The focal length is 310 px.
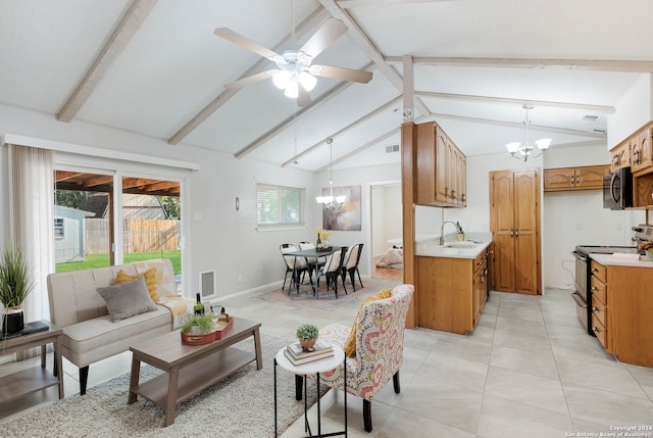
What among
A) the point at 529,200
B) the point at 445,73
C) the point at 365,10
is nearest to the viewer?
the point at 365,10

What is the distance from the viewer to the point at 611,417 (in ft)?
6.78

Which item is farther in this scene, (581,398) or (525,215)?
(525,215)

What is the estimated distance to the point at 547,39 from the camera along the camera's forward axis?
251 centimetres

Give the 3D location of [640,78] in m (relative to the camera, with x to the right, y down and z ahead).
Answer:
(2.89, -1.30, 2.89)

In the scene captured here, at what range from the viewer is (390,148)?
6.58m

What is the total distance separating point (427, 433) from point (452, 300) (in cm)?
187

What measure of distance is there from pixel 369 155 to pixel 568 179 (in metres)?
3.59

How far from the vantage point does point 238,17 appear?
2924mm

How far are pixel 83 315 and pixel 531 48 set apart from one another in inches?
185

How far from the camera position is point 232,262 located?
18.2 feet

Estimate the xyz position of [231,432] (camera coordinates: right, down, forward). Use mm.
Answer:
(-605, 1352, 1987)

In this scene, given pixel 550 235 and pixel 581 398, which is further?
pixel 550 235

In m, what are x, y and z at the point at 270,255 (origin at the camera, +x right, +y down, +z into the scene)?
(-1.14, 0.75, 6.42)

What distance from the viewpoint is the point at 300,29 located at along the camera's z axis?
324 cm

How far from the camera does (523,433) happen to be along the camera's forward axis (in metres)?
1.94

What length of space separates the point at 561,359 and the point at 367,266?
4.43 meters

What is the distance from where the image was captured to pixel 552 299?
195 inches

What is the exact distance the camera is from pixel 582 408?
85.3 inches

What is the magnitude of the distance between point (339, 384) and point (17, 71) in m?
3.83

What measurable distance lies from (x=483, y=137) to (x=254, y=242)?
4598 mm

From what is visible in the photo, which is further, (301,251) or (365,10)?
(301,251)

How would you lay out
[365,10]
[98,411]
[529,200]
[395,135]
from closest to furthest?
1. [98,411]
2. [365,10]
3. [529,200]
4. [395,135]
